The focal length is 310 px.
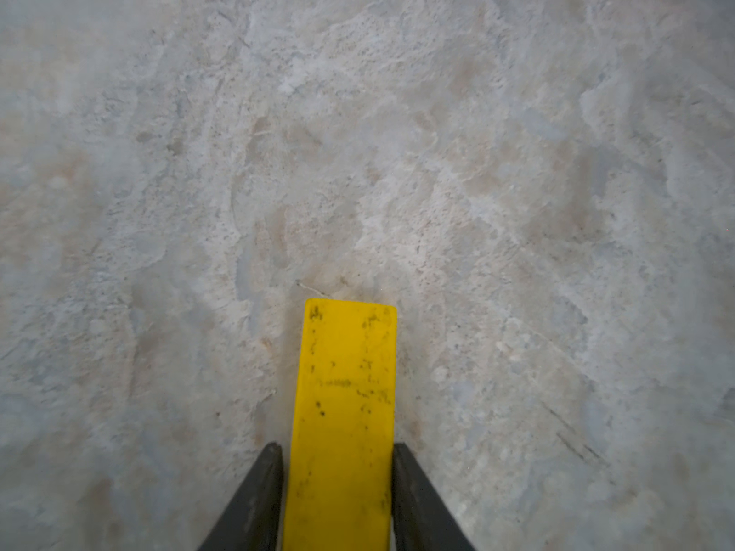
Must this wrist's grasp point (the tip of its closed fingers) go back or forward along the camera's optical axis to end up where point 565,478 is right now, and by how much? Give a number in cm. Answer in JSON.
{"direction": "forward", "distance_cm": 1.8}

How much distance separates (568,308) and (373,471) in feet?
0.312

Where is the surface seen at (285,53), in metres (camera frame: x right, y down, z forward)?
(-0.037, -0.092, 0.136)

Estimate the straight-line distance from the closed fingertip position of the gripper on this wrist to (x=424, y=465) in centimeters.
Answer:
3.1

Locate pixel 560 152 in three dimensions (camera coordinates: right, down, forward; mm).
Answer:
(84, -51, 146)

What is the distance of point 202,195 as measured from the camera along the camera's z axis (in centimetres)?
11.3

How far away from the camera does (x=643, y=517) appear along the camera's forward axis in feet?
0.370

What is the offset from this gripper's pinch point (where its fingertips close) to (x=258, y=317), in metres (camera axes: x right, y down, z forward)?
(-0.030, -0.038, 0.012)

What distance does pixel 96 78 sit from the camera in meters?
0.117

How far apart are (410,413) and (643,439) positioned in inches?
3.35

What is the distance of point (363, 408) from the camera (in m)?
0.091

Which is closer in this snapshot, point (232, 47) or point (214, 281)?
point (214, 281)

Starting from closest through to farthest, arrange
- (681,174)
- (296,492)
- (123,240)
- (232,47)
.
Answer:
(296,492), (123,240), (232,47), (681,174)

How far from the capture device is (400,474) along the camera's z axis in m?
0.081

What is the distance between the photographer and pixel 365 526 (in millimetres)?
83

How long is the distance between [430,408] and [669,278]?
0.371ft

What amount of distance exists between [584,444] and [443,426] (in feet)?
0.167

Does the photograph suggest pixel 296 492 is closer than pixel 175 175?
Yes

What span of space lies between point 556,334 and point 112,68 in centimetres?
20.5

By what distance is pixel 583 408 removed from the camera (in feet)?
0.390

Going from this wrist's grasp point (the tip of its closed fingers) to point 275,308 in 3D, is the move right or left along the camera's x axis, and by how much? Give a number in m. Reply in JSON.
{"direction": "left", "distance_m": 0.024}

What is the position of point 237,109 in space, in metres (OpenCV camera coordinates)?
(-0.055, -0.065, 0.125)

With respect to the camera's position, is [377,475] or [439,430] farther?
[439,430]

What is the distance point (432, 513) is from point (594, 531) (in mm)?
80

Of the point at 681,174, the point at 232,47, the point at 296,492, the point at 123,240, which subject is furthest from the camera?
the point at 681,174

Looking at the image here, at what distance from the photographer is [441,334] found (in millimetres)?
116

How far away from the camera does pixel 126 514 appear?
0.085 m
